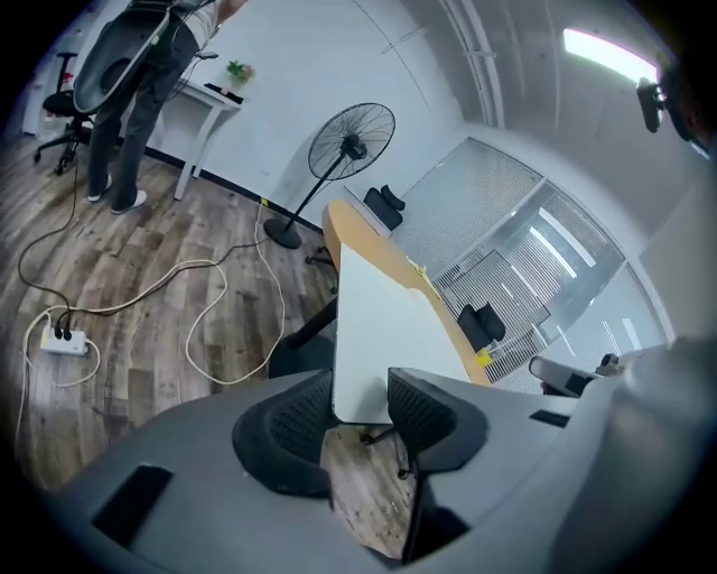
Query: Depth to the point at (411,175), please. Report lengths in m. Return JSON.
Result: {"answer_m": 1.844}
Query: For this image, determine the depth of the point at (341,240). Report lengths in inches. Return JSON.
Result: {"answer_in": 9.6}
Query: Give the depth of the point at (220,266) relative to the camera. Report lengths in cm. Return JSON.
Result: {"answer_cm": 81.8}
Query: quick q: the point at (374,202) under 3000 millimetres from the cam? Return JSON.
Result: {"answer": true}
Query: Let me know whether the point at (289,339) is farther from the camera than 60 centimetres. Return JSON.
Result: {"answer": true}
